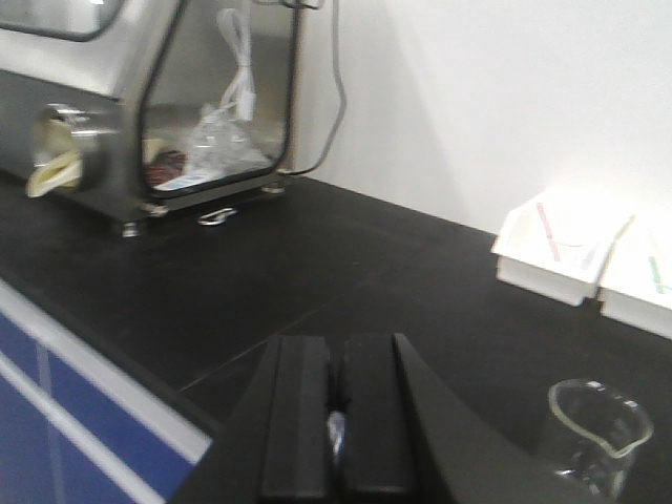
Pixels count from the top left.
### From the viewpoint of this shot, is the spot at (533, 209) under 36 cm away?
no

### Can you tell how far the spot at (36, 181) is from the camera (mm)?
Approximately 846 mm.

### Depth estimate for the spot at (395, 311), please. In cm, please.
It's roughly 71.9 cm from the lens.

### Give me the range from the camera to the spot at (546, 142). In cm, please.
It's about 94.1 cm away.

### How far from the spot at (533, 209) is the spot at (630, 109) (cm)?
That's roughly 22.0 cm.

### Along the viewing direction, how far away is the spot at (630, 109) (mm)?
The depth is 853 mm.

